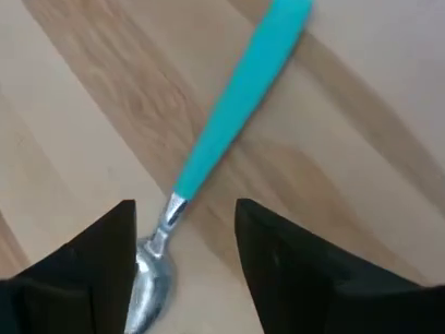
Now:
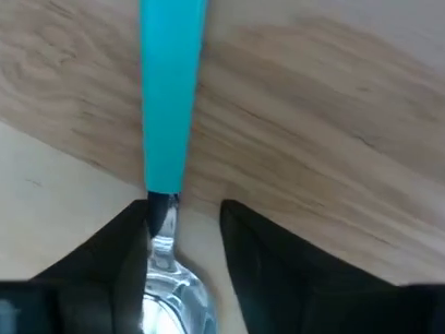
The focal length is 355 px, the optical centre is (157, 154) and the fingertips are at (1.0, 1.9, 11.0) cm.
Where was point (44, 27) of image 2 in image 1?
[165, 93]
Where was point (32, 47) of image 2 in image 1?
[153, 98]
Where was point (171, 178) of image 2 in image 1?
[190, 188]
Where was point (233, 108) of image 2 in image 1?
[240, 176]
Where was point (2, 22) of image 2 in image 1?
[145, 80]
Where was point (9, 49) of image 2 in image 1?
[140, 93]
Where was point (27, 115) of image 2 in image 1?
[130, 129]
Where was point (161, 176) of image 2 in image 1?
[184, 186]
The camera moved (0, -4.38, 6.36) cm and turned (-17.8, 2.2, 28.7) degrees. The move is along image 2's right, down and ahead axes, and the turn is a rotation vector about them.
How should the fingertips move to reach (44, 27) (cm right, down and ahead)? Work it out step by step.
In image 1: (165, 93)
Lens distortion: small
Corrected for the turn = (165, 93) rotated by (17.8, -2.2, -28.7) degrees = (89, -19)
Shift in y = -19 − 27 = -46 px
Pixels from centre = -19 − 154 = -173 px
Depth = (focal length × move down − pixels from centre × move ahead) / shift = (355 × (-4.38) − (-173) × 6.36) / (-46) = (-1554.9 − (-1100.28)) / (-46) = -454.62 / (-46) = 9.9 cm
Right of the camera = (x − centre x) × depth / focal length = (44 − 157) × 9.9 / 355 = -3.2 cm
Down from the camera = (y − centre y) × depth / focal length = (27 − 154) × 9.9 / 355 = -3.5 cm
Offset = (right, down, depth) − fingertips = (-3.2, -3.5, 9.9) − (1.0, 1.9, 11.0) = (-4.2, -5.4, -1.1) cm
If I closed now, would that point be between the fingertips? no
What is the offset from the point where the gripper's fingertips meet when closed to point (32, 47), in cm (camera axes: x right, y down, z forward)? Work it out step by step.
In image 1: (153, 98)
Lens distortion: small
Corrected for the turn = (153, 98) rotated by (17.8, -2.2, -28.7) degrees = (80, -7)
Shift in y = -7 − 47 = -54 px
Pixels from centre = -7 − 154 = -161 px
Depth = (focal length × move down − pixels from centre × move ahead) / shift = (355 × (-4.38) − (-161) × 6.36) / (-54) = (-1554.9 − (-1023.96)) / (-54) = -530.94 / (-54) = 9.8 cm
Right of the camera = (x − centre x) × depth / focal length = (32 − 157) × 9.8 / 355 = -3.5 cm
Down from the camera = (y − centre y) × depth / focal length = (47 − 154) × 9.8 / 355 = -3.0 cm
Offset = (right, down, depth) − fingertips = (-3.5, -3.0, 9.8) − (1.0, 1.9, 11.0) = (-4.5, -4.9, -1.2) cm
If I closed now, would that point be between the fingertips? no
